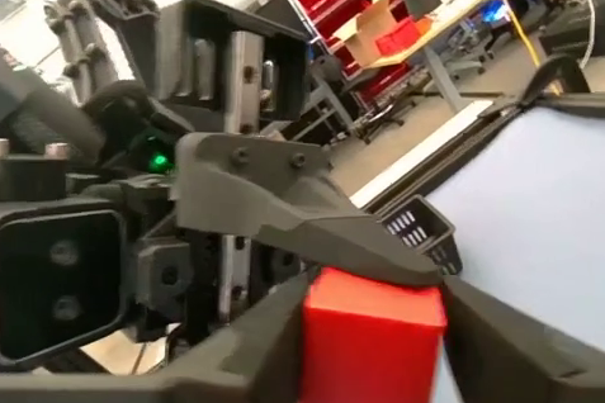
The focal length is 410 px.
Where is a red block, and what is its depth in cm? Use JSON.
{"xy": [374, 322], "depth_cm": 8.3}
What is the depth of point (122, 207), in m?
0.127
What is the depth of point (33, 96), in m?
0.120
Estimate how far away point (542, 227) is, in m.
0.333
